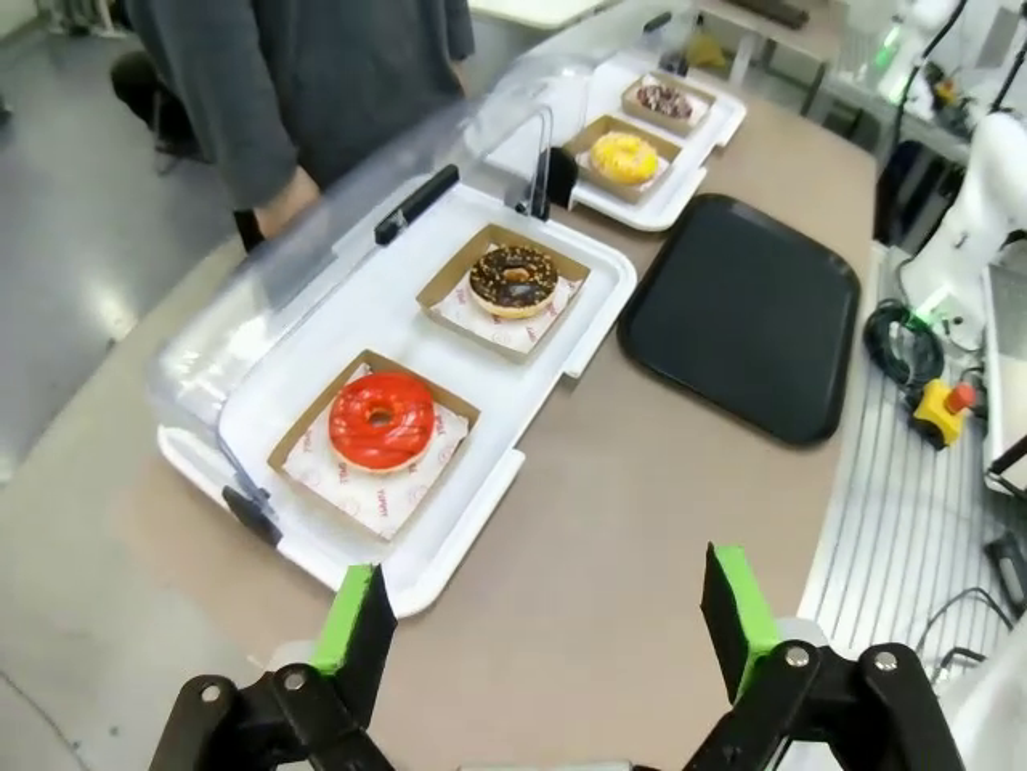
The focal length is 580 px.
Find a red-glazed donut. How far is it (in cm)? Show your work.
Position in the image: (382, 413)
Edges: (329, 423), (434, 423)
Apparent span = 434 - 329 = 105 px
Real span ~ 9.0 cm
Depth = focal length * real span / apparent span = 580 * 9.0 / 105 = 49.7 cm
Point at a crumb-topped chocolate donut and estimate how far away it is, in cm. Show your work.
Position in the image: (515, 277)
Edges: (469, 281), (556, 281)
Apparent span = 556 - 469 = 87 px
Real span ~ 8.9 cm
Depth = focal length * real span / apparent span = 580 * 8.9 / 87 = 59.3 cm
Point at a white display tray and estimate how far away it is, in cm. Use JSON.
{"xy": [373, 312], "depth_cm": 59.2}
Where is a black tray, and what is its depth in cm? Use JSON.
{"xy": [740, 314], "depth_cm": 63.9}
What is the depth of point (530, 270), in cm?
60.3
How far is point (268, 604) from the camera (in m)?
0.425
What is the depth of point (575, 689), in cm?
41.2
